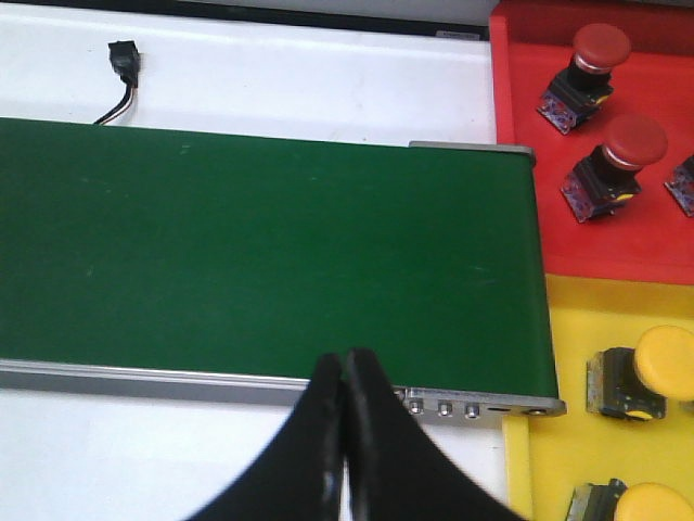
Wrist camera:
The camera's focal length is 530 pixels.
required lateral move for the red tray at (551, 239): right
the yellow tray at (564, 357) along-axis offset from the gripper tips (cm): 20.0
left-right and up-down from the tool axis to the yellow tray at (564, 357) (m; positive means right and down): [0.136, 0.114]
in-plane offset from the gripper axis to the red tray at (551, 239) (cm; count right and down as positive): [14.3, 5.7]
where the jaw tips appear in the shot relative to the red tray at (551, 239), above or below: below
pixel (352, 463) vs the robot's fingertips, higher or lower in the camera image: lower
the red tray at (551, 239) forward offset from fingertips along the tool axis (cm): 26.2
